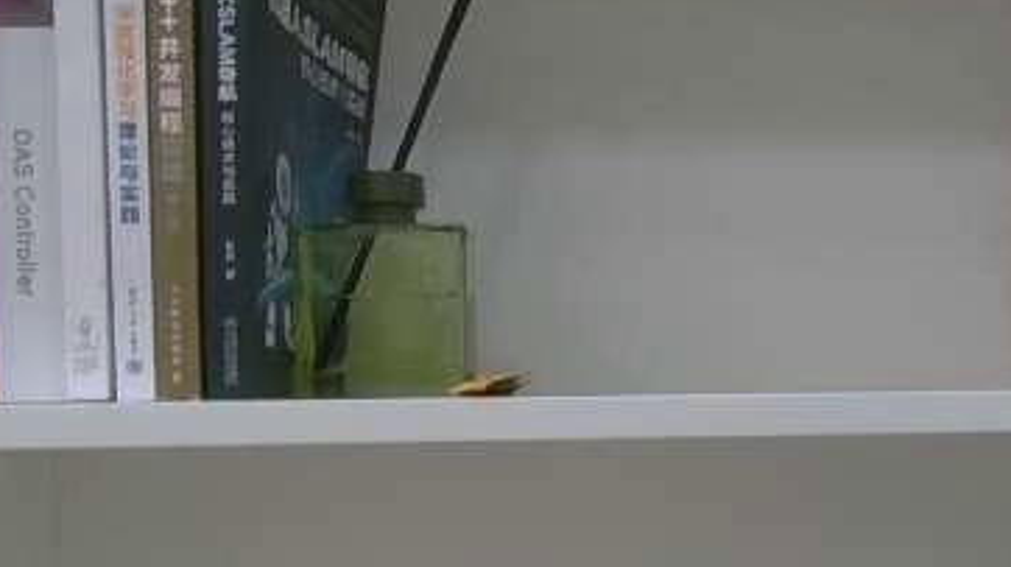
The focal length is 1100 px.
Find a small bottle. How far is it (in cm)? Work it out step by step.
Location: (384, 275)
Edges: (303, 283), (465, 283)
Size in the image = 465 - 303 = 162 px
True size: about 8.3 cm
Depth = focal length * true size / size in the image = 1100 * 8.3 / 162 = 56.4 cm
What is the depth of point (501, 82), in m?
0.690
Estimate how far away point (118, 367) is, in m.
0.493
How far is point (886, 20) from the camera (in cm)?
71.2
